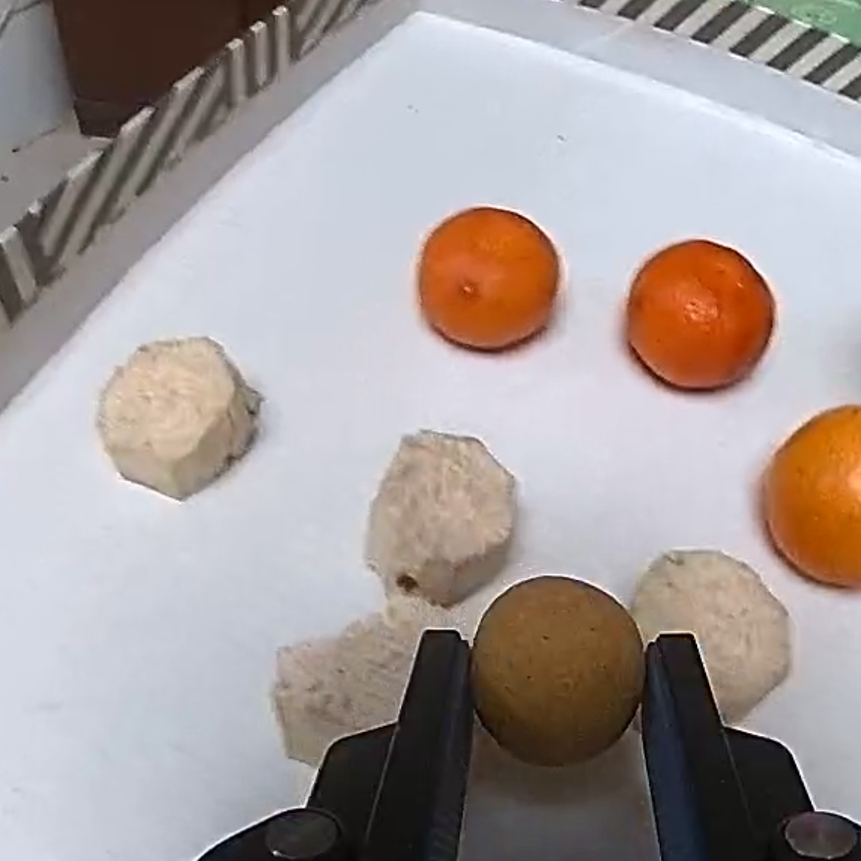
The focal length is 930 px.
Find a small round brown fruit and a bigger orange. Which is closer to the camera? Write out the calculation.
Small round brown fruit: at (559, 658), depth ≈ 11.4 cm
Bigger orange: at (851, 502), depth ≈ 16.3 cm
Depths: 11.4 < 16.3
Answer: small round brown fruit
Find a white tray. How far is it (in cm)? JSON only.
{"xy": [17, 658], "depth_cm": 14.5}
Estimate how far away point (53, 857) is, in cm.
12.6
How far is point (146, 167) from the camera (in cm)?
19.2
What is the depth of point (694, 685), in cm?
10.6
